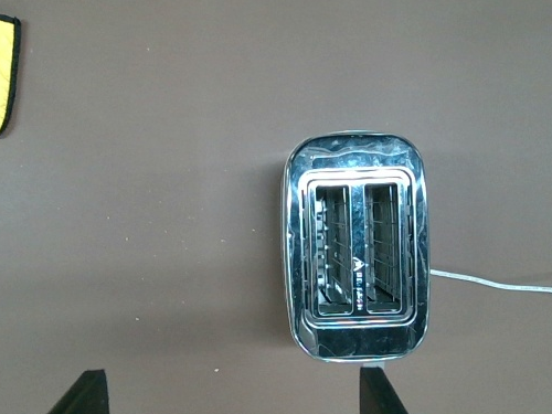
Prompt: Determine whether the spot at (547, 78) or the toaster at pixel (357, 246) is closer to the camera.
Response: toaster at pixel (357, 246)

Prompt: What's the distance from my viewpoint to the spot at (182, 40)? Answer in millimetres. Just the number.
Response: 634

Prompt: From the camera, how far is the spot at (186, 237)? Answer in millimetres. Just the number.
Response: 632

